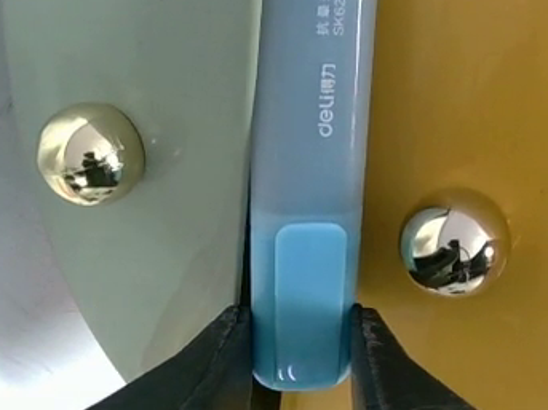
The blue highlighter seen at (312, 166) is how far from the camera? Reply in plain English.
Answer: The camera sees the blue highlighter seen at (312, 166) at a depth of 12.2 centimeters.
How far are the blue highlighter seen at (312, 166) and pixel (35, 56) from each other? Reply in plain English.
Answer: The distance of the blue highlighter seen at (312, 166) from pixel (35, 56) is about 7.1 centimeters.
Please compare pixel (35, 56) and pixel (355, 343) and say which is nearer to the camera. Reply in plain English.
Answer: Of pixel (35, 56) and pixel (355, 343), the shallower in depth is pixel (355, 343).
Pixel (39, 120) vs pixel (293, 297): is the first one farther from the camera?
Answer: yep
I'd like to know how much farther pixel (15, 228) is than pixel (405, 262) from where the camera is. Reply in plain English.
Answer: The distance from the camera to pixel (15, 228) minus the distance to pixel (405, 262) comes out to 8.1 centimeters.
Range to pixel (11, 139)? Reply in plain English.
Answer: Pixel (11, 139) is at a depth of 19.6 centimeters.
